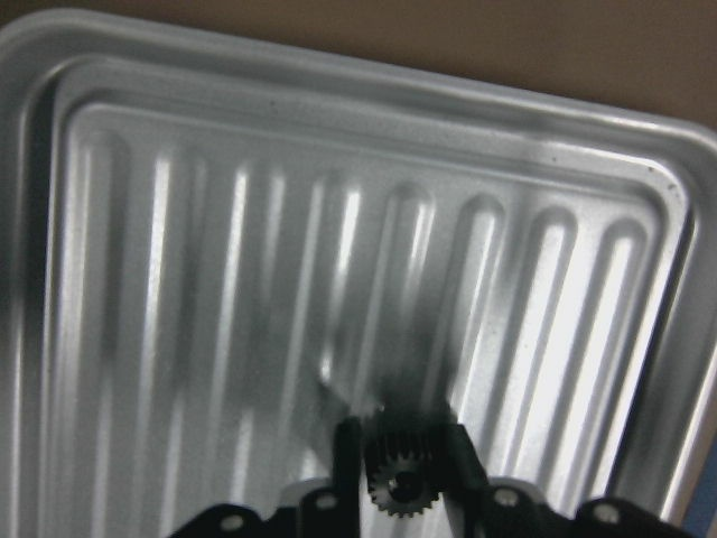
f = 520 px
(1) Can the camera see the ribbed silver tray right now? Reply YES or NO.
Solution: YES.
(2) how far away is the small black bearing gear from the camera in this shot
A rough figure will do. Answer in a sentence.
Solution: The small black bearing gear sits about 141 mm away.
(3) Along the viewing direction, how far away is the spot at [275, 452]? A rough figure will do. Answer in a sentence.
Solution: The depth is 154 mm.
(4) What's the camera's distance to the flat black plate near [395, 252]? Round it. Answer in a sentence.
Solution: I'd need a view that shows the flat black plate, and this one doesn't.
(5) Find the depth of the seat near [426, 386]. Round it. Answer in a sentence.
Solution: I don't see any seat in this image.
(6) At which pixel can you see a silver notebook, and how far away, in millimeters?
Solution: I can't spot any silver notebook.
